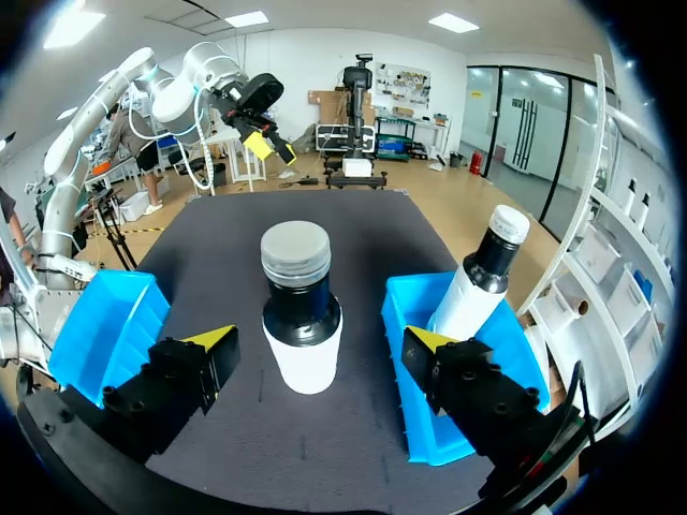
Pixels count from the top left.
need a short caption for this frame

Gripper view of bottles and blue bins in a robotics lab

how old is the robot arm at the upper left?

Can't tell its age from the photo.

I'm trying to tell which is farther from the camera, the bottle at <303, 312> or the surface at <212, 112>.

the surface at <212, 112>

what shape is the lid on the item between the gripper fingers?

round, like a short cylinder

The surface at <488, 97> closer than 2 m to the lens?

nope

